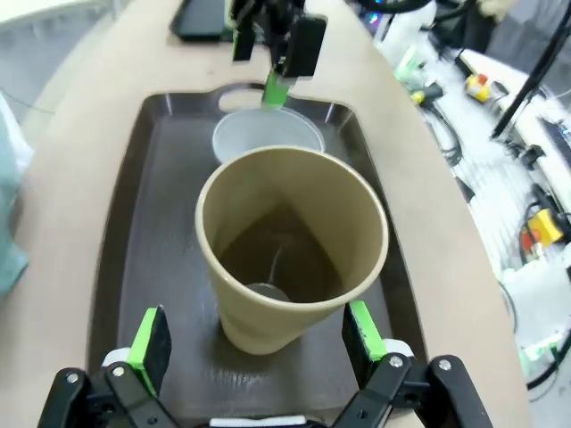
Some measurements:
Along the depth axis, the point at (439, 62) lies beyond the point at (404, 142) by 21.8 inches.
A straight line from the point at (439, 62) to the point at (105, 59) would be 43.4 inches long.
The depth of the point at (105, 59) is 18.6 inches.
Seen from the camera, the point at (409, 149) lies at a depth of 17.8 inches.
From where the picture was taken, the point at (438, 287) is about 12.9 inches away.
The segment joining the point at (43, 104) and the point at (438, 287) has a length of 88.0 inches.
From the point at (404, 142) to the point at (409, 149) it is 0.6 inches.
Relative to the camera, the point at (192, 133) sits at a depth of 15.4 inches.
